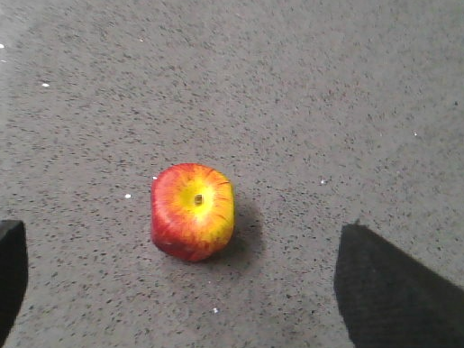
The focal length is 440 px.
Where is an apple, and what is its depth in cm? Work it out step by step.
Location: (192, 194)
Edge pixels: (192, 163), (192, 261)
Span in the image = 261 - 163 = 98 px
Actual span: about 7.2 cm
Depth = focal length * actual span / span in the image = 440 * 7.2 / 98 = 32.3 cm
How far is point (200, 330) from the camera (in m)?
0.334
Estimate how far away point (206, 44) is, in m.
0.482
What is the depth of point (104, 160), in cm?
39.4
